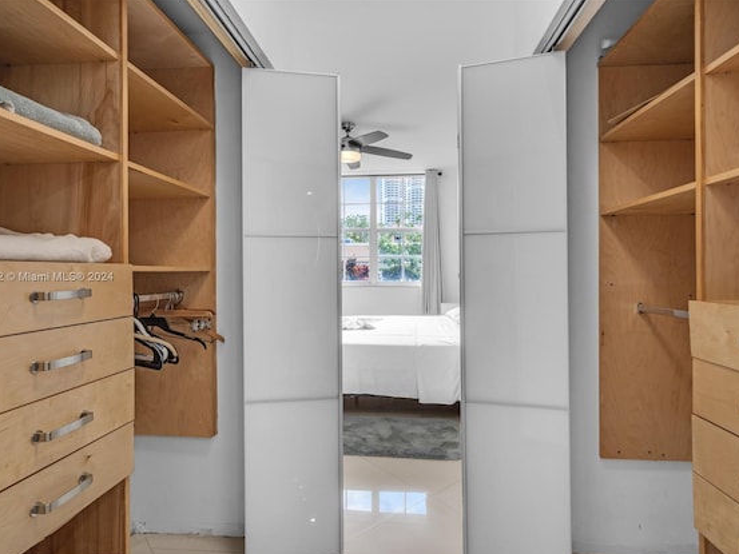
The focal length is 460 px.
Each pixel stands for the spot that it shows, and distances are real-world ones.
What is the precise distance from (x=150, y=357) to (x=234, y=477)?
2.87 feet

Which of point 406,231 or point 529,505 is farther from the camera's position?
point 406,231

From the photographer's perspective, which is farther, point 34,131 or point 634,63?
point 634,63

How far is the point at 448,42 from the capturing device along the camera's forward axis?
286 centimetres

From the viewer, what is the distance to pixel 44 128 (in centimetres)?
111

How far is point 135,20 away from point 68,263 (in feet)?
3.58

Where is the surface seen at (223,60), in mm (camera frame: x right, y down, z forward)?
(-704, -1046, 2247)

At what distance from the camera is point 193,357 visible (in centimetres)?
224

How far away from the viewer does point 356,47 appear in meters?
2.91

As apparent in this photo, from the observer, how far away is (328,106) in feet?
7.09

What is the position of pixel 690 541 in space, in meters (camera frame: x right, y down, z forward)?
(1.46, 1.21, 2.12)

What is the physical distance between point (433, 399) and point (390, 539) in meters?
1.56

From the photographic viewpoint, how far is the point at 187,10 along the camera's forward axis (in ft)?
6.38

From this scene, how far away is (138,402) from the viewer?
7.37 ft

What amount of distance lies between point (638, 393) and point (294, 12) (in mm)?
2551

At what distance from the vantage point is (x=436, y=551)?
7.01 ft

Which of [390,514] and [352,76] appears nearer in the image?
[390,514]

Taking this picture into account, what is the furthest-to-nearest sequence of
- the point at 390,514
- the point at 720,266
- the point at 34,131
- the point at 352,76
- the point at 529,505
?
the point at 352,76 > the point at 390,514 > the point at 529,505 > the point at 720,266 > the point at 34,131

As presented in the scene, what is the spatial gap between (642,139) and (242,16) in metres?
1.78

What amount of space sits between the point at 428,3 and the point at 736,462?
93.7 inches

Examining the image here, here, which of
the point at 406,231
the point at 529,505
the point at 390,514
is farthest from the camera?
the point at 406,231

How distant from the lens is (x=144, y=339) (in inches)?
66.0

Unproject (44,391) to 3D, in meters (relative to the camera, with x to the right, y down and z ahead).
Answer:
(-0.74, 0.26, 1.06)
